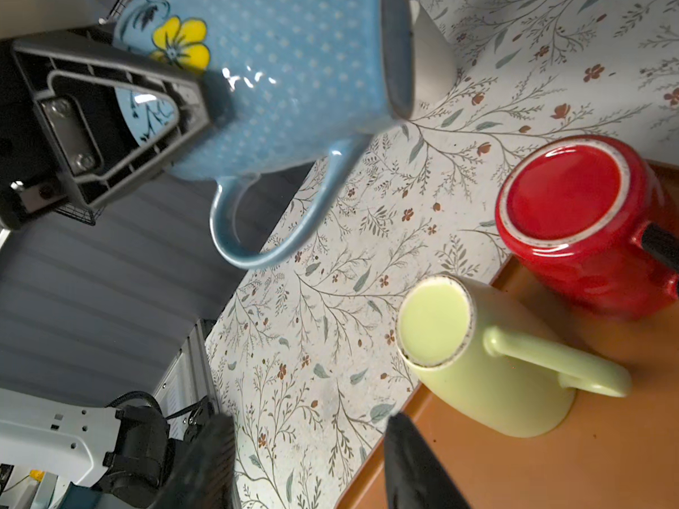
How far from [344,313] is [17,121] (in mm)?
373

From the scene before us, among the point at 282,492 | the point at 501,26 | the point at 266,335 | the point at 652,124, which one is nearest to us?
the point at 652,124

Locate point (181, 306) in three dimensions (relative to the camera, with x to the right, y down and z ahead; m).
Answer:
(-0.324, 0.097, 0.761)

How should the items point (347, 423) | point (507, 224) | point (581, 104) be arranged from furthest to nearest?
point (347, 423) → point (581, 104) → point (507, 224)

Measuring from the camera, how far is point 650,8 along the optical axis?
333 millimetres

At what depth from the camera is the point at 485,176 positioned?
39.2 centimetres

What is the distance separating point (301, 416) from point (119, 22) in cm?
40.8

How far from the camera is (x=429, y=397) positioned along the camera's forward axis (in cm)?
34.1

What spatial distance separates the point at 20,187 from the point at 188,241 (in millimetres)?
595

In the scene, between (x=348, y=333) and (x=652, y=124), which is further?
(x=348, y=333)

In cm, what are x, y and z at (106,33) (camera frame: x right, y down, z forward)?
(-9.4, -8.3, 13.8)

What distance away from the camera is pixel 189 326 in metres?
0.79

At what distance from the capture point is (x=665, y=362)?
243 mm

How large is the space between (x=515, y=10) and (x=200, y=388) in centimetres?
70.3

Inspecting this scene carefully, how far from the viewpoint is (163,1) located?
12.6 centimetres

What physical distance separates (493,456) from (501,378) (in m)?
0.09

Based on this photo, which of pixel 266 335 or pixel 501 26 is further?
pixel 266 335

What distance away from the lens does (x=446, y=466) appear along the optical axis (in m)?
0.31

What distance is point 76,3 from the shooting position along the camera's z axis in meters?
0.14

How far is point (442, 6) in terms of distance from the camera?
57.6cm

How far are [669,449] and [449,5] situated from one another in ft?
1.85

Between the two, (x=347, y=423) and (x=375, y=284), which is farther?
(x=375, y=284)

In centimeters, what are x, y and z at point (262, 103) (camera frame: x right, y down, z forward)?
(-2.7, -4.8, 12.3)
